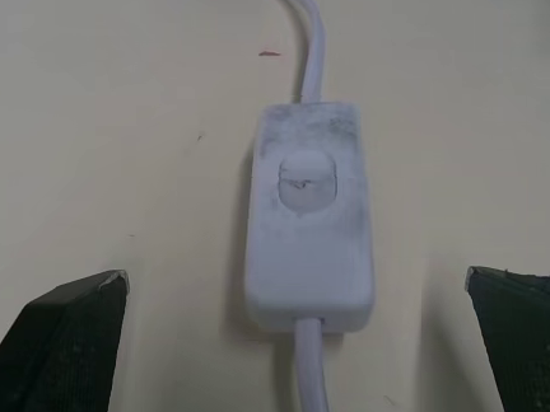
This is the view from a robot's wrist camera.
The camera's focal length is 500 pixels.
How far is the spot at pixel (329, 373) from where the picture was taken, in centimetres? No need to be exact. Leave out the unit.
11
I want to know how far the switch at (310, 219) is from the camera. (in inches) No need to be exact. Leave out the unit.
4
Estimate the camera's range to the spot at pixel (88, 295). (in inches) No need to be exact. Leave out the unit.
3
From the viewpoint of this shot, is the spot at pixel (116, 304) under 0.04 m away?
no
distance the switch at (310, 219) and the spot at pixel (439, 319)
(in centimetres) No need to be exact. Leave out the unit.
4
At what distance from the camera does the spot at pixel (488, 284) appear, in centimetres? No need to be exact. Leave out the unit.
9
